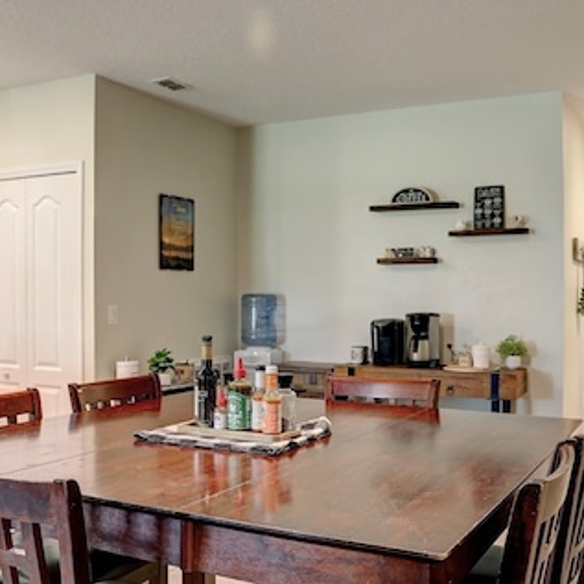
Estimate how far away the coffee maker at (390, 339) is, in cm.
482.4
